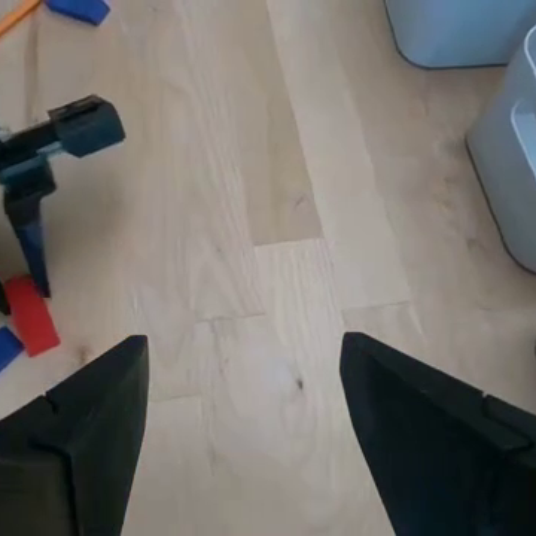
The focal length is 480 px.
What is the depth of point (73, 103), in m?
0.272
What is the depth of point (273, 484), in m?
0.267
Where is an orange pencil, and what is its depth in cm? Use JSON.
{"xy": [2, 29], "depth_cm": 38.0}
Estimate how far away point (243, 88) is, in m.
0.364
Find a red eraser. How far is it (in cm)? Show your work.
Position in the image: (32, 317)
Edges: (12, 322), (47, 307)
Apparent size = √((47 - 12)² + (322 - 307)²) = 38 px
True size ≈ 2.3 cm
Depth = focal length · true size / apparent size = 480 · 2.3 / 38 = 29.1 cm
